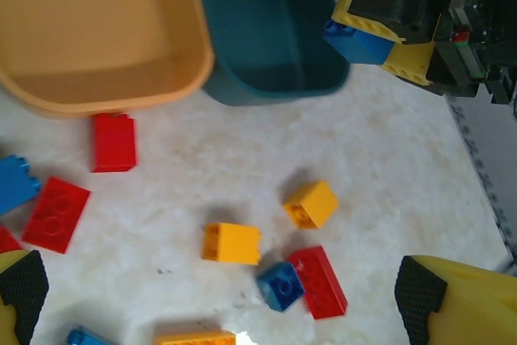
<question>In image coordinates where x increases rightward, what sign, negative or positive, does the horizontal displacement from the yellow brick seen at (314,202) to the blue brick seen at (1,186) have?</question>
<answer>negative</answer>
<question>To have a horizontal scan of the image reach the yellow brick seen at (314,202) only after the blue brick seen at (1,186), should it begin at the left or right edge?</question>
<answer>left</answer>
